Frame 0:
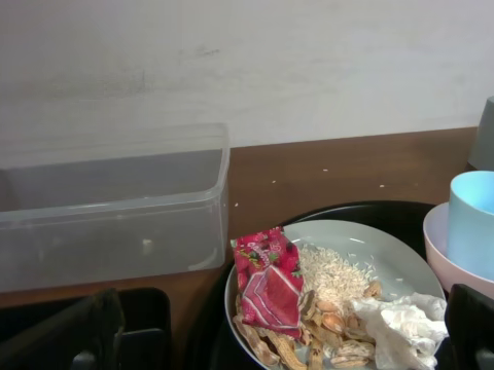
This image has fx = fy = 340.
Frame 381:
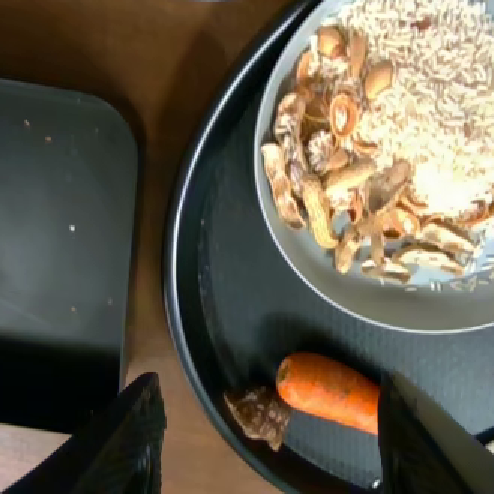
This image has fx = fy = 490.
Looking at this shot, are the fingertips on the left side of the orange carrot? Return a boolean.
true

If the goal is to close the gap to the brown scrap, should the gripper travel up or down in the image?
down

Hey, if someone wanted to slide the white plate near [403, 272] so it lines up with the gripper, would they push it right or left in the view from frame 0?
left

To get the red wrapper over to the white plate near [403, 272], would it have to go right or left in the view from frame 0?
right

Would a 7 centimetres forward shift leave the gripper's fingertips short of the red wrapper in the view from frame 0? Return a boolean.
true

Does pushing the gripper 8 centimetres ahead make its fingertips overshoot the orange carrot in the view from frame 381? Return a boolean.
false

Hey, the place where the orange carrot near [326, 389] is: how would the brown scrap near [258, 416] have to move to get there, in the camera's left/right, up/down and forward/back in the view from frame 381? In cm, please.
right: 3.8 centimetres, up: 1.9 centimetres, back: 0.9 centimetres

